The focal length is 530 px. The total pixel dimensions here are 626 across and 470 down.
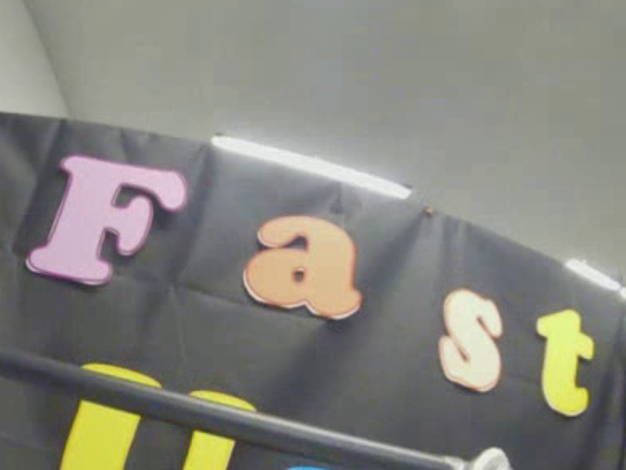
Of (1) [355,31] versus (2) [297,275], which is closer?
(2) [297,275]

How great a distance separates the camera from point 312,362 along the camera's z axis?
859 millimetres

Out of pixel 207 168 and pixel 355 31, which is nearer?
pixel 207 168

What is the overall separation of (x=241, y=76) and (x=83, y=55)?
858 millimetres

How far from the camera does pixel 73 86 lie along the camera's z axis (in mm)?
2726

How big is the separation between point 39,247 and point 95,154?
0.27 meters

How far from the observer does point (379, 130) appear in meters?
2.80

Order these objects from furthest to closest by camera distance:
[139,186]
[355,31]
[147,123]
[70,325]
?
[147,123] > [355,31] > [139,186] > [70,325]

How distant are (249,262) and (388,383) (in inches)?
13.90

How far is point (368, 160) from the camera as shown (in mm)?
3022

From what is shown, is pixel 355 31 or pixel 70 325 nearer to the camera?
pixel 70 325

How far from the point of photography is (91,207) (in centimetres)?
93.7

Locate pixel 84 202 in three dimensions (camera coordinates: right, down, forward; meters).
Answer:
(-0.434, -0.081, 0.938)

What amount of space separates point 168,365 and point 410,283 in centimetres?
48.1

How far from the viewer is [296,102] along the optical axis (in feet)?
8.99

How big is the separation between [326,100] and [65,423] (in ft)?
7.75

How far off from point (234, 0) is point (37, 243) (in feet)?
6.13

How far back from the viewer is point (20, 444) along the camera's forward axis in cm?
63.9

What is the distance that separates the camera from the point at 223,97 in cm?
277.7

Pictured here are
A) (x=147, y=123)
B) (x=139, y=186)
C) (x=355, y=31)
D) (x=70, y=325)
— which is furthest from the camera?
(x=147, y=123)

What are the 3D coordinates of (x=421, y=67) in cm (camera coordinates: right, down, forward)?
(62.6, -92.2, 239.0)

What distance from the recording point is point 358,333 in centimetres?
89.8

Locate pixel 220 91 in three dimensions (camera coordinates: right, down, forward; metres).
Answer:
(-0.422, -0.889, 2.737)
